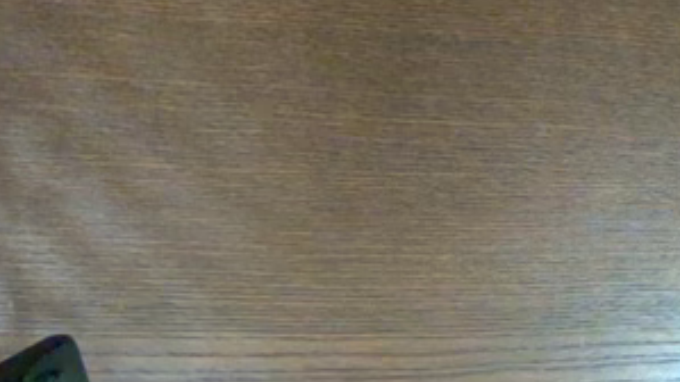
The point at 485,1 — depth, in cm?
22.6cm.

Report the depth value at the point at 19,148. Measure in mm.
268mm.

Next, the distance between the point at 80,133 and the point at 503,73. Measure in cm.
14.3cm.

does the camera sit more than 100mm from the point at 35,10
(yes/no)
Yes.

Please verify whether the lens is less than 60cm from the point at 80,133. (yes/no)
Yes.

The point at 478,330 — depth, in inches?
10.7in.

